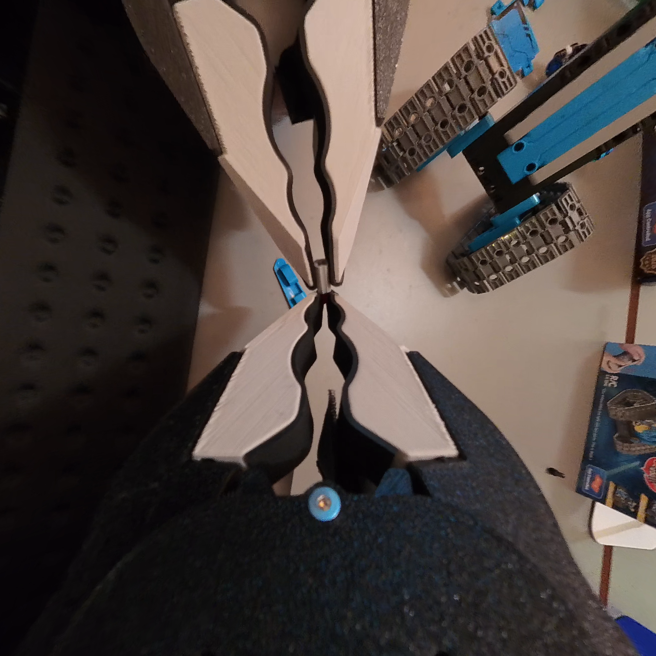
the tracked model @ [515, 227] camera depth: 20.5 centimetres
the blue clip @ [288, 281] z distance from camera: 20.7 centimetres
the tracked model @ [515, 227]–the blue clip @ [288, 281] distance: 17.4 centimetres
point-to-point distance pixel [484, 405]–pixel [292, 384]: 26.6 centimetres
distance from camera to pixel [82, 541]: 15.3 centimetres
